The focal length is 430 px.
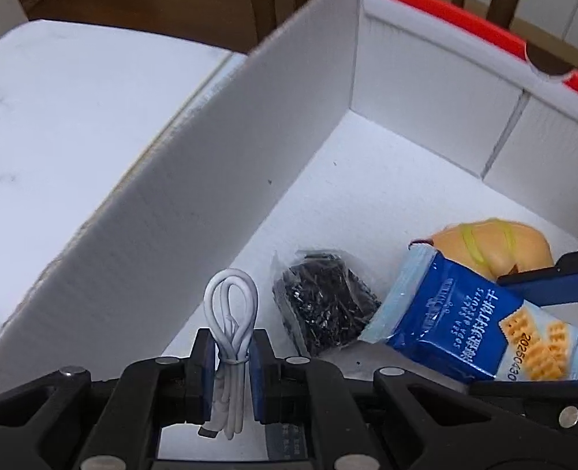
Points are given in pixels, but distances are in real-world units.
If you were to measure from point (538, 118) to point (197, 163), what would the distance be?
17.6 cm

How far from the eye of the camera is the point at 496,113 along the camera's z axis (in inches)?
8.37

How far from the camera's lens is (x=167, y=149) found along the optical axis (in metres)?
0.141

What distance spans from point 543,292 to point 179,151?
14.8 cm

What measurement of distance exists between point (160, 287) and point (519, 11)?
182.7 centimetres

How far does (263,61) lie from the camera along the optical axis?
0.164 meters

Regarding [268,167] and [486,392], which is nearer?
[486,392]

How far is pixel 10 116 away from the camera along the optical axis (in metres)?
0.300

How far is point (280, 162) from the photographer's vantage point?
229mm

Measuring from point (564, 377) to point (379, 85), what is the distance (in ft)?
0.632

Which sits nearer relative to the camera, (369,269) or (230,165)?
(230,165)

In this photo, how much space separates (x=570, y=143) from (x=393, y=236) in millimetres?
117

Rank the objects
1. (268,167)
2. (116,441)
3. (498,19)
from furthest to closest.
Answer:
(498,19)
(268,167)
(116,441)

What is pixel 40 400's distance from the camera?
78 millimetres

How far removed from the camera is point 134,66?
0.320 m

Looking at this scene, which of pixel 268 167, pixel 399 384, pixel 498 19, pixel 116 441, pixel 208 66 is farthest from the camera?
pixel 498 19

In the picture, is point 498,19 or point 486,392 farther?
point 498,19

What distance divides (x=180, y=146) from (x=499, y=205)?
0.204 m

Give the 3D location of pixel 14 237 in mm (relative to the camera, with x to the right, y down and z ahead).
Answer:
(-181, 2, 246)

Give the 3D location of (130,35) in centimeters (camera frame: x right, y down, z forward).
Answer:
(-13.8, -18.1, 34.1)

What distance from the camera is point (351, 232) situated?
9.60 inches

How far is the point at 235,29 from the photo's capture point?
5.017 ft

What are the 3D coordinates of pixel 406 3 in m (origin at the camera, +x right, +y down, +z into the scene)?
(0.063, -0.116, 0.192)
